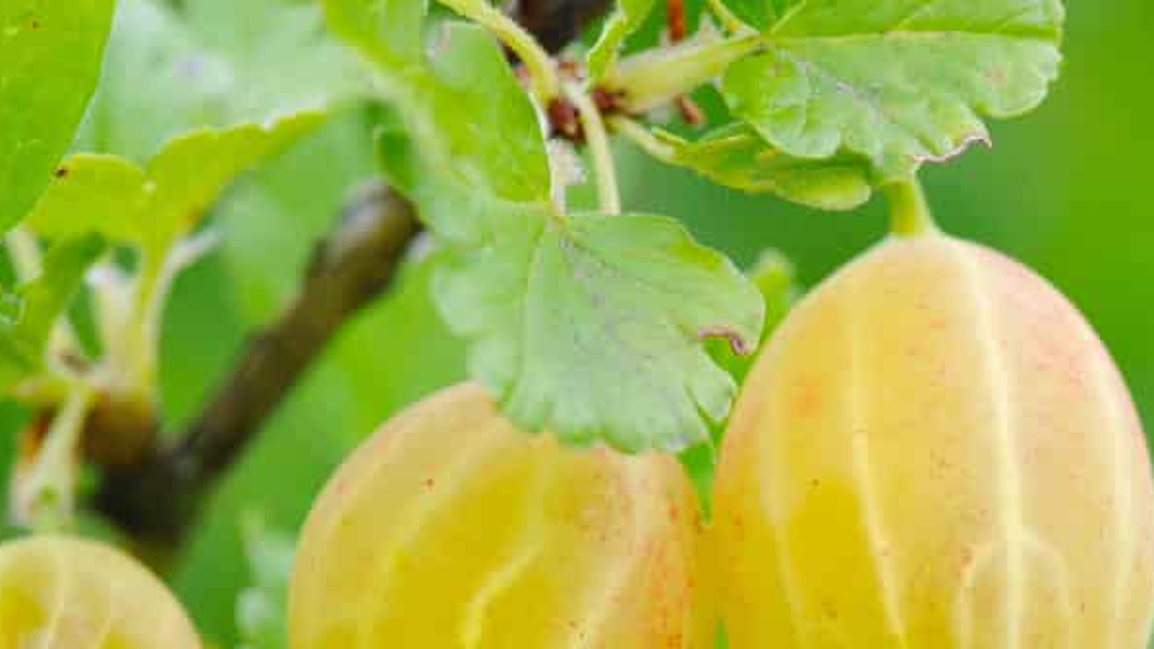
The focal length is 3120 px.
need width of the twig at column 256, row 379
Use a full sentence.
Measured across, the twig at column 256, row 379 comes to 0.3 cm.
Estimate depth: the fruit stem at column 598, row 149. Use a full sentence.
Seen from the camera, the fruit stem at column 598, row 149 lies at a depth of 12.3 cm.
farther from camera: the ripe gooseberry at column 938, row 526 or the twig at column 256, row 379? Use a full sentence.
Seen from the camera, of the ripe gooseberry at column 938, row 526 and the twig at column 256, row 379 the further one is the twig.
